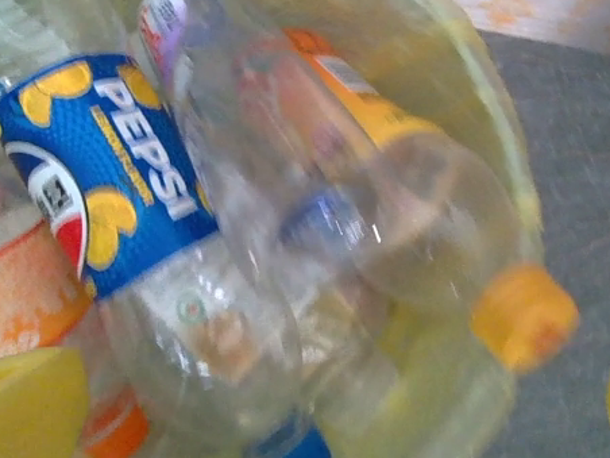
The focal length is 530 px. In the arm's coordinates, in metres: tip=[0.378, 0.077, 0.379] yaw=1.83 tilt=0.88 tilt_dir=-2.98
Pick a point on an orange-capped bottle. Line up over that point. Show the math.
Orange-capped bottle: pixel (423, 222)
Going straight down, the gripper lands at: (313, 393)
Gap right in the picture ≈ 0.035 m
Gap up in the picture ≈ 0.055 m
Picture right, in the arm's axes = (cos(yaw), sin(yaw)) = (cos(1.83), sin(1.83)) = (-0.256, 0.967)
Picture up, in the arm's axes = (-sin(yaw), cos(yaw)) = (-0.967, -0.256)
Move = gap right · picture right + gap up · picture up = 0.035 · (-0.256, 0.967) + 0.055 · (-0.967, -0.256) = (-0.062, 0.020) m
New position = tip + move = (0.378, 0.077) + (-0.062, 0.020) = (0.316, 0.097) m
Distance to move = √((-0.062)² + 0.020²) = 0.065 m
Lined up before moving (within 0.02 m)? 0.065 ≥ 0.02, so no
